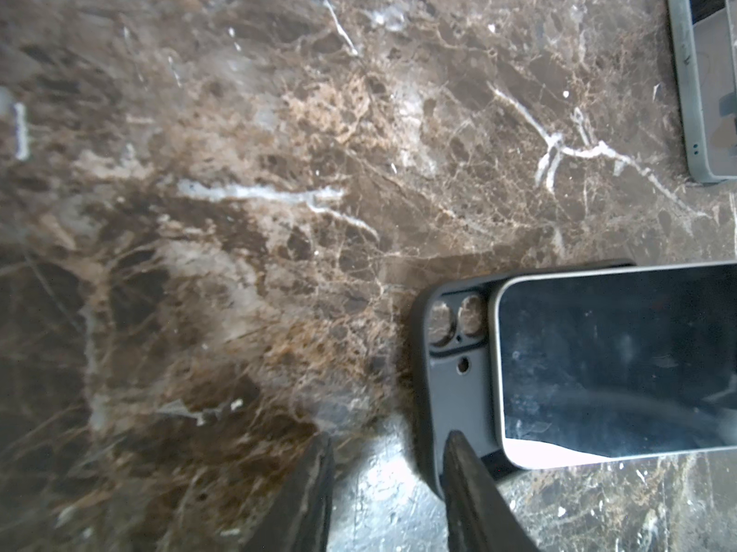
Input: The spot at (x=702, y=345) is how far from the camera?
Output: Close to 5.0 inches.
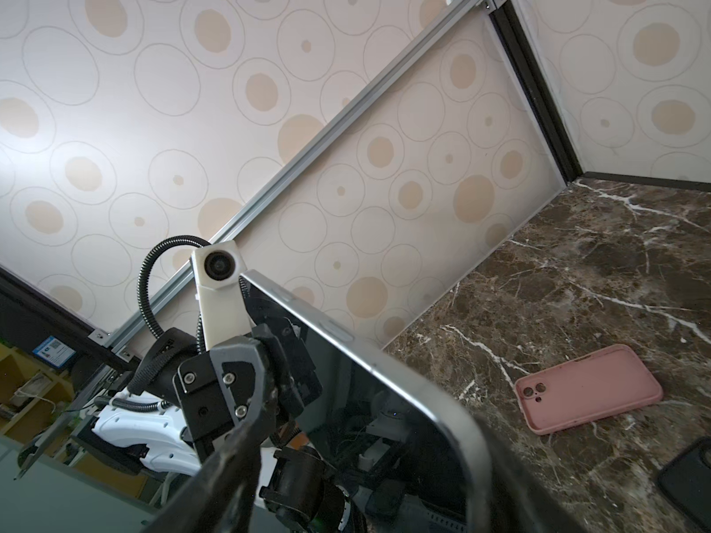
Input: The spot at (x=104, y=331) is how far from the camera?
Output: Close to 25.8 inches.
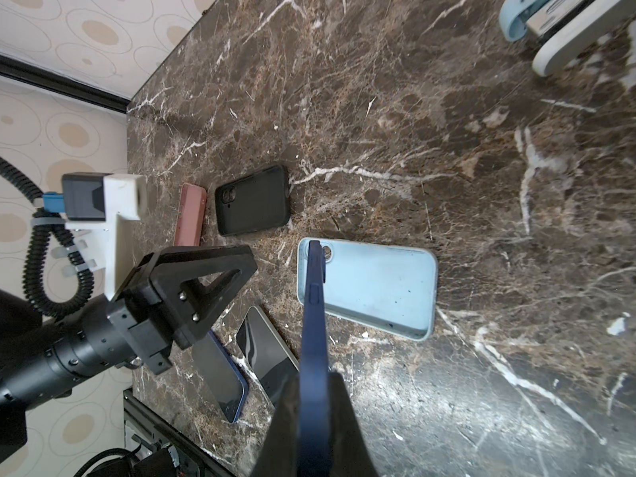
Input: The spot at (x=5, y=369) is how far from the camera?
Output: Close to 7.1 inches.
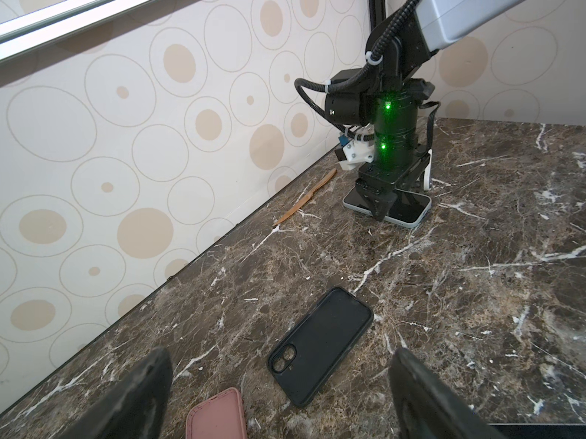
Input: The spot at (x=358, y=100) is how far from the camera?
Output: Close to 13.7 inches.
